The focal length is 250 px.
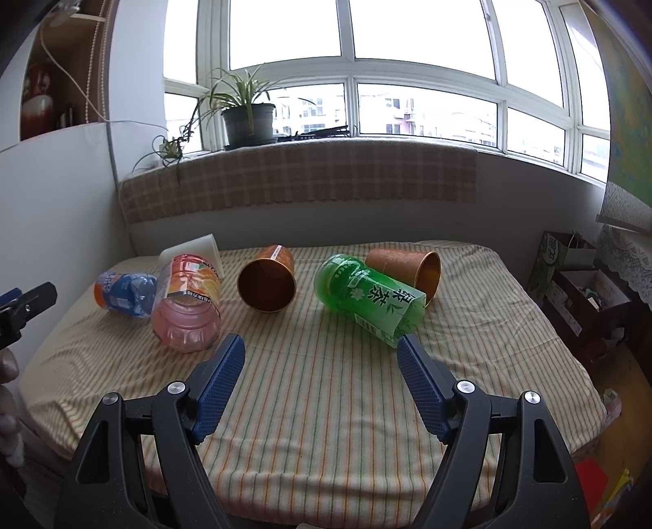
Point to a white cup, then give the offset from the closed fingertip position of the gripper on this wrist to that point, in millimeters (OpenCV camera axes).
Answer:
(191, 248), offset (-196, -70, 211)

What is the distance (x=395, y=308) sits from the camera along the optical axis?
0.224 metres

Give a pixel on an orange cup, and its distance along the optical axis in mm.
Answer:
(269, 280), 330 mm

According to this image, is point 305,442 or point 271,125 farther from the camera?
point 271,125

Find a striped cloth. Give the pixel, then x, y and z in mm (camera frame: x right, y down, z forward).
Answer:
(326, 398), at (4, 113, 201)

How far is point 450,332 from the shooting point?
0.816 ft

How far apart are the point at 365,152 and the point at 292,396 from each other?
463mm

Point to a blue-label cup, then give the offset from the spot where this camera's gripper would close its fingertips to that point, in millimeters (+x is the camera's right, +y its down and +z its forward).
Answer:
(124, 295), offset (-277, -2, 142)

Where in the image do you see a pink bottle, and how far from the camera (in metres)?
(187, 303), 0.220 metres

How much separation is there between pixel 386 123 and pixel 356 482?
4.451 ft

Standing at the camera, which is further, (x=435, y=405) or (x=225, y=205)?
(x=225, y=205)

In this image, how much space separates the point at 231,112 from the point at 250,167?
0.197 m

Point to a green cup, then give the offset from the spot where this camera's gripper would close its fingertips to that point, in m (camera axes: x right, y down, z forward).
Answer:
(366, 299), offset (0.044, -0.008, 0.115)

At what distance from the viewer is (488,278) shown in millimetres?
330

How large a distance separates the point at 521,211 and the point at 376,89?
944 mm

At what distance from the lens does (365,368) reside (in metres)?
0.228

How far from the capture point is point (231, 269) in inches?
16.36

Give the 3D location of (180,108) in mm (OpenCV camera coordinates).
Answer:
(-641, -741, 827)

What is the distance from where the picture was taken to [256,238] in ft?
1.885

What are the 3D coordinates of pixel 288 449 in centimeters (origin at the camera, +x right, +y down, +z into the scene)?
(-2.6, 13.9, 15.8)

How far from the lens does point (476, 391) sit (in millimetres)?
64

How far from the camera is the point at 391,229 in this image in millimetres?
548

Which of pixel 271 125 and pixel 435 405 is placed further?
pixel 271 125
